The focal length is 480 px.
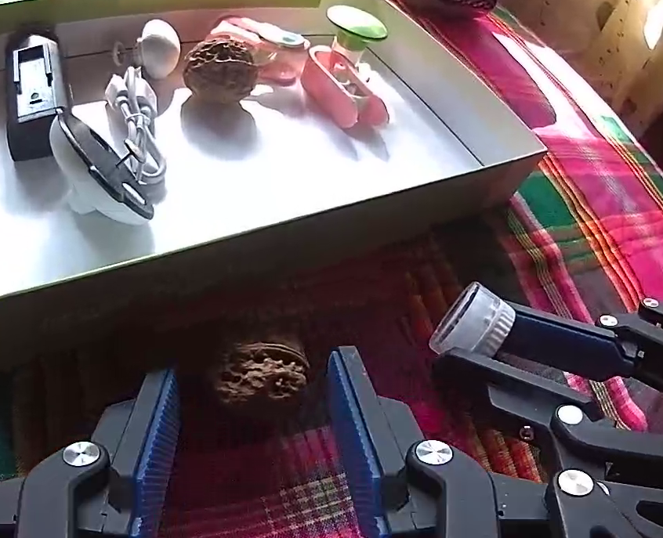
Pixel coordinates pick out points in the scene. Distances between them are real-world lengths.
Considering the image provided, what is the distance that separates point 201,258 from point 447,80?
191mm

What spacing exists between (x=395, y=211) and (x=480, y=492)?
0.106 metres

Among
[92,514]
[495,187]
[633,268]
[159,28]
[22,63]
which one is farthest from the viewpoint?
[633,268]

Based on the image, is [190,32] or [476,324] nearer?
[476,324]

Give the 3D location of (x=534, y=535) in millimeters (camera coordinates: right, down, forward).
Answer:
(38, 47, 71)

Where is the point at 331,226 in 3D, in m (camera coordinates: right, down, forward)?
(0.000, -0.013, 0.145)

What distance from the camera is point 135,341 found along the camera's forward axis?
5.14 inches

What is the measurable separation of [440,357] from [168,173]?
0.116m

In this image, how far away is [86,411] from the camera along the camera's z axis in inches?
4.51

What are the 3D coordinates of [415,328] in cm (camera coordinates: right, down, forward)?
(3.0, 2.1, 17.1)

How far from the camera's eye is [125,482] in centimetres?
7.1

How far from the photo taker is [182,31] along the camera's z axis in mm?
210

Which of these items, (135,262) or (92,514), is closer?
(92,514)

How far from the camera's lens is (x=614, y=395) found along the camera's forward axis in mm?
190

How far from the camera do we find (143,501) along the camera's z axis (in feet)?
0.232

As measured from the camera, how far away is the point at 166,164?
0.163 meters

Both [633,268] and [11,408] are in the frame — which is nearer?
[11,408]

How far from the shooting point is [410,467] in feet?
0.267

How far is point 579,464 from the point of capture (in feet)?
0.345

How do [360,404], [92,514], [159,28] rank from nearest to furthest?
[92,514], [360,404], [159,28]

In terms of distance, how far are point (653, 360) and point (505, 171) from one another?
0.328 ft

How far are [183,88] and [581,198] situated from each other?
0.786 feet

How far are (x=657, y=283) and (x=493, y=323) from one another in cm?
19.2
